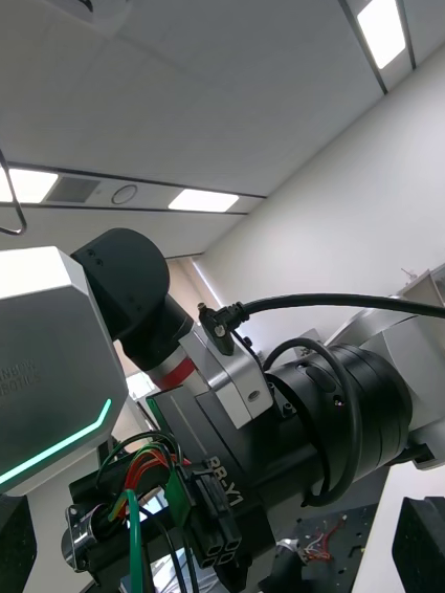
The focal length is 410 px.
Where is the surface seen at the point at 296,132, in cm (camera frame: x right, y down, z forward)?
(74.7, -164.5, 418.0)

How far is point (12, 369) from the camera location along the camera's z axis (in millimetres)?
257

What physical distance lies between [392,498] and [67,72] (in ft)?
7.330

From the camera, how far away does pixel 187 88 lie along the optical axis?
2688 mm

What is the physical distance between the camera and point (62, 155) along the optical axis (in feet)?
8.380

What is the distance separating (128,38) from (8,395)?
7.521 feet

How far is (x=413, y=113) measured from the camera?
4313mm

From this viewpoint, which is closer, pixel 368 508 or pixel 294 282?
pixel 368 508

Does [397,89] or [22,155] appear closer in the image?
[22,155]

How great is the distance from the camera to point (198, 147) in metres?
3.415

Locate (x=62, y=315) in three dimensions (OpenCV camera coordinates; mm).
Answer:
(-116, 14, 295)

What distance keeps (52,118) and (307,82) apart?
86.67 inches

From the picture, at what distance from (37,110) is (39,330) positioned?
2.255 meters

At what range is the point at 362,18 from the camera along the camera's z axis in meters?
3.151

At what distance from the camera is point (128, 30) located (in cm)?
203.6

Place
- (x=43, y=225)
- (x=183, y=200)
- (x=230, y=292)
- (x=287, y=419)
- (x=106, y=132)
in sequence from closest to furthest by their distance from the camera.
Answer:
1. (x=287, y=419)
2. (x=106, y=132)
3. (x=43, y=225)
4. (x=183, y=200)
5. (x=230, y=292)

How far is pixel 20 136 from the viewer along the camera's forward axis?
222.1 centimetres

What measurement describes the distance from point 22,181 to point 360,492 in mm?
2941

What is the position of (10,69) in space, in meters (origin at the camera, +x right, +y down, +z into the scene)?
(-0.946, -1.015, 1.847)

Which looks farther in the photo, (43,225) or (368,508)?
(43,225)

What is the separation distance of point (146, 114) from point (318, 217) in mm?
2806

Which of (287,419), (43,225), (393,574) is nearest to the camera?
(287,419)

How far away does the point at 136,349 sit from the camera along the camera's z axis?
1.489ft
